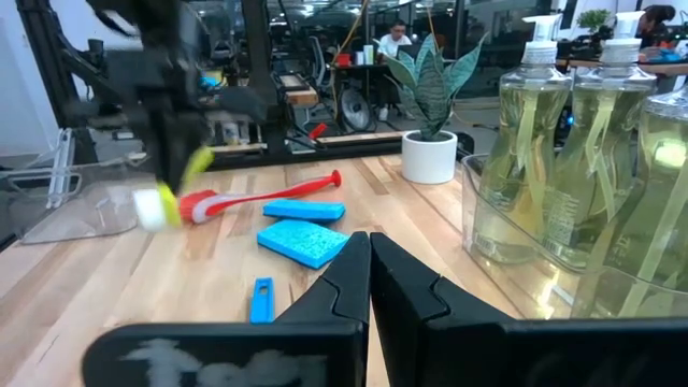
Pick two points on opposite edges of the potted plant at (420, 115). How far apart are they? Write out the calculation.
Actual span ≈ 22.2 cm
Endpoints: (406, 179), (436, 46)
Span in pixels = √((436 − 406)² + (179 − 46)²) = 136 px
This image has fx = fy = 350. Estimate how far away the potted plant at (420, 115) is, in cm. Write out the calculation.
Depth = focal length × actual span ÷ span in pixels = 350 × 22.2 ÷ 136 = 57.1 cm
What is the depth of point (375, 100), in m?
4.215
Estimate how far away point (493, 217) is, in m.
0.366
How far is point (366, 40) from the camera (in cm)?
395.6
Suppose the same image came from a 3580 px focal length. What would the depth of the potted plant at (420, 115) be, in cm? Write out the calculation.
Depth = focal length × actual span ÷ span in pixels = 3580 × 22.2 ÷ 136 = 584.4 cm
